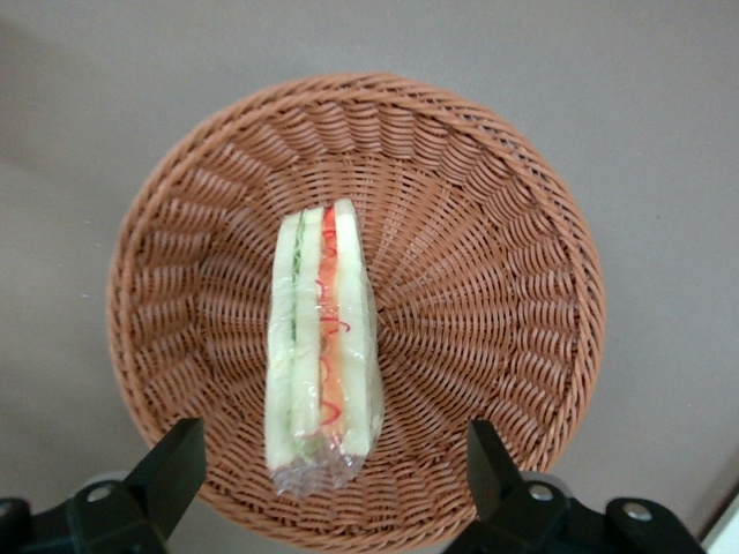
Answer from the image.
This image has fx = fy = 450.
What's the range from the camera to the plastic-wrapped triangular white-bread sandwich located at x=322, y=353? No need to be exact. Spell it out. Twenty-two centimetres.
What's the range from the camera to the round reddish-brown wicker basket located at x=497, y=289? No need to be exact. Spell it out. Thirty centimetres.
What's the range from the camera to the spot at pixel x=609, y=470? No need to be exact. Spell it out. Thirty-four centimetres.
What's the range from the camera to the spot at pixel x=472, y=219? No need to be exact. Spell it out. Twenty-nine centimetres.
